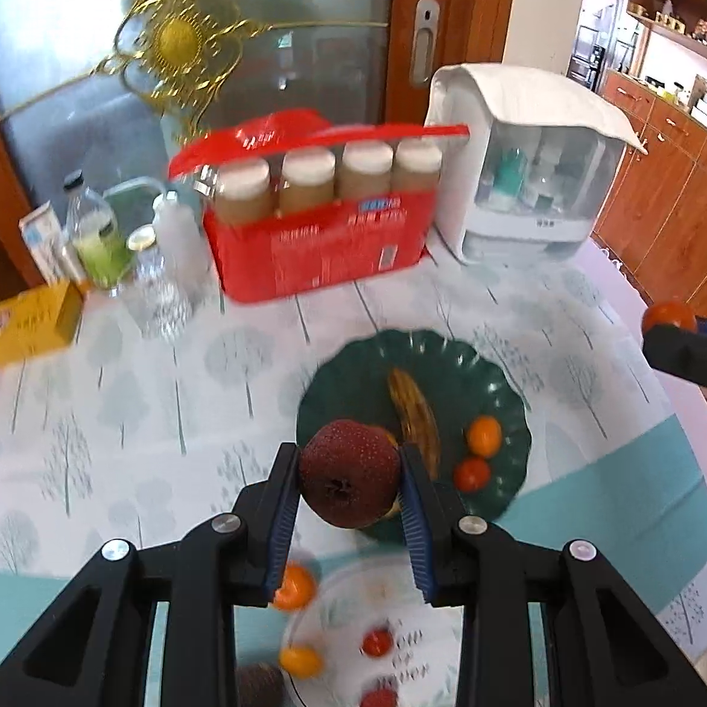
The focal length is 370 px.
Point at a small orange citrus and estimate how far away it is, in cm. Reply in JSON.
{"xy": [484, 435], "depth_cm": 34.1}
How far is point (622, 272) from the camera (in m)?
1.619
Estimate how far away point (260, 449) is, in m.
0.369
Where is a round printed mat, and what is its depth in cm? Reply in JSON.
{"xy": [436, 671], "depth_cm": 24.4}
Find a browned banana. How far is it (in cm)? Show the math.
Location: (415, 414)
Opposite edges: (399, 427), (435, 417)
Size in the image = √((435 − 399)² + (427 − 417)²) = 37 px
Actual size ≈ 3.6 cm
Depth = focal length × actual size / size in the image = 370 × 3.6 / 37 = 36.0 cm
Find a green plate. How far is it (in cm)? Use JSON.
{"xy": [514, 429], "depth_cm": 36.2}
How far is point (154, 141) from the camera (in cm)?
44.0
